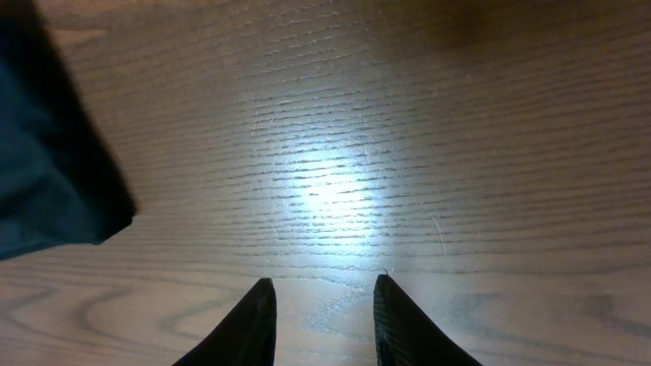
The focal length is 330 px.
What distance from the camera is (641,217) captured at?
0.157 meters

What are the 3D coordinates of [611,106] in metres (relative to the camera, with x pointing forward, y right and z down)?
(0.137, 0.122, -0.032)

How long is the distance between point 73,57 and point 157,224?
4.34 inches

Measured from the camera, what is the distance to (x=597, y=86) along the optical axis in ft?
0.443

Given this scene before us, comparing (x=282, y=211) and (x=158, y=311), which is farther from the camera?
(x=158, y=311)

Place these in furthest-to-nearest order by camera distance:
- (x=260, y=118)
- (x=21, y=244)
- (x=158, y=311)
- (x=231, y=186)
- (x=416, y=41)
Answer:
(x=158, y=311) > (x=21, y=244) > (x=231, y=186) > (x=260, y=118) > (x=416, y=41)

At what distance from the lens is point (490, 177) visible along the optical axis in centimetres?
16.3

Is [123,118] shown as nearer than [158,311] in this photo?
Yes

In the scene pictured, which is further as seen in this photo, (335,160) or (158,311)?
(158,311)

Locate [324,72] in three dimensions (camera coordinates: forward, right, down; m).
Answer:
(0.154, 0.001, -0.051)

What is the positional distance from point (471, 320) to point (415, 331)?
0.584 feet

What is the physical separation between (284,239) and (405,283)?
8.1 cm

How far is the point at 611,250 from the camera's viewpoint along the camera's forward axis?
0.553 ft

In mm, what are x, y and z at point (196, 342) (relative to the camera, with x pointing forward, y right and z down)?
(287, -110, 141)

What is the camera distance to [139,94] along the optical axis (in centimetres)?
18.0

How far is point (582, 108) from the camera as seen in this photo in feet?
0.459

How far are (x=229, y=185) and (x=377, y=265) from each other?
0.103 metres

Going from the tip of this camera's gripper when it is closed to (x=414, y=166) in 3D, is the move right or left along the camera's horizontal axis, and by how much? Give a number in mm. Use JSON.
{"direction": "right", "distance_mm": 47}

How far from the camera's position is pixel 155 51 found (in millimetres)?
166

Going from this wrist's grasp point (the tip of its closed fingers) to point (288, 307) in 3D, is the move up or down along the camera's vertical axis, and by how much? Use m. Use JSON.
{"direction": "down", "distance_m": 0.057}

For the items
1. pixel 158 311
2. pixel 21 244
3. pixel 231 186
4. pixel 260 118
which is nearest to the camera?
pixel 260 118

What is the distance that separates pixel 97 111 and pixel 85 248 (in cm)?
12.5

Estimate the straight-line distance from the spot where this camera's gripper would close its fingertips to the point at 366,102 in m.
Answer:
0.098

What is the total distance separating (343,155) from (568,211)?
0.380 feet

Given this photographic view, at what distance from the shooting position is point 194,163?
19.5cm

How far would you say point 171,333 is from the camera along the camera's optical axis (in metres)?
0.289

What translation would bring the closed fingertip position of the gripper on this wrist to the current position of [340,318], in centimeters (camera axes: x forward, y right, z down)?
(14.0, 1.3, 6.3)
